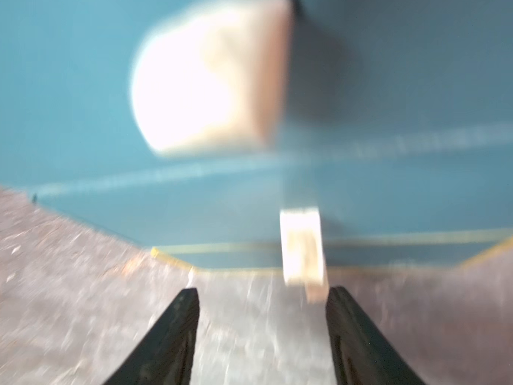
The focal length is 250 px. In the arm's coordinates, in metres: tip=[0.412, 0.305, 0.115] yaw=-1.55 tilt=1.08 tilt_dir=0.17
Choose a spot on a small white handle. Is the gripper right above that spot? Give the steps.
Small white handle: pixel (305, 251)
Going straight down, the gripper lands at: (299, 322)
Gap right in the picture ≈ 0.020 m
Gap up in the picture ≈ 0.013 m
Picture right, in the arm's axes = (cos(yaw), sin(yaw)) = (cos(-1.55), sin(-1.55)) = (0.021, -1.000)
Picture up, in the arm's axes = (-sin(yaw), cos(yaw)) = (1.000, 0.021)
Move = gap right * picture right + gap up * picture up = 0.020 * (0.021, -1.000) + 0.013 * (1.000, 0.021) = (0.013, -0.020) m
New position = tip + move = (0.412, 0.305) + (0.013, -0.020) = (0.425, 0.285) m
Length of the move = sqrt(0.013^2 + (-0.020)^2) = 0.024 m
Lined up (within 0.02 m)? 0.024 >= 0.02, so no
